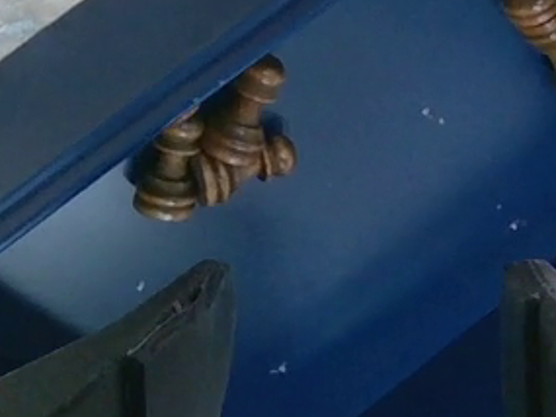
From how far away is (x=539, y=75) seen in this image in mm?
249

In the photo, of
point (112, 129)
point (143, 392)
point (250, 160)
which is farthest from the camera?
point (250, 160)

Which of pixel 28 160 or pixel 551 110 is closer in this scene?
pixel 28 160

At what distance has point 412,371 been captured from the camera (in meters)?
0.31

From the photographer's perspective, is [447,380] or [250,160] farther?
[447,380]

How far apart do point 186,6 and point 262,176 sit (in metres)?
0.07

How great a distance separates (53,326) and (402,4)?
0.422ft

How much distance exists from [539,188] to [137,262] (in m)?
0.13

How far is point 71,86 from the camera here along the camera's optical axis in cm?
17.2

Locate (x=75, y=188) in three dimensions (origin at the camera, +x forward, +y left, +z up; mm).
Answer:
(153, 34, 4)

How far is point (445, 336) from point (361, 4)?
13.9cm

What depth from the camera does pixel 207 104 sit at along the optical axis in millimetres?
215

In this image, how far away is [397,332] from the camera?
11.59 inches

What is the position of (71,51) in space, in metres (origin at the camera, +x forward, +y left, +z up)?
(0.182, 0.042, 0.033)

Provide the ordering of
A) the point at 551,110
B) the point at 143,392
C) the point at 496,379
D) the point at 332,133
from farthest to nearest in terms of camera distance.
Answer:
1. the point at 496,379
2. the point at 551,110
3. the point at 332,133
4. the point at 143,392

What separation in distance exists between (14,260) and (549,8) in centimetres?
15.3

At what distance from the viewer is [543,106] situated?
0.841 feet

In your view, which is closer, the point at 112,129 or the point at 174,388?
the point at 174,388

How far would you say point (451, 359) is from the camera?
0.993 ft

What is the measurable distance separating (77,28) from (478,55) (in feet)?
0.37

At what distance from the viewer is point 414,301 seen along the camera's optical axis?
0.948 ft

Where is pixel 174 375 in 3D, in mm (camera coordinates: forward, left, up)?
(115, 13, -21)

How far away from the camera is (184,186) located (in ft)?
0.71
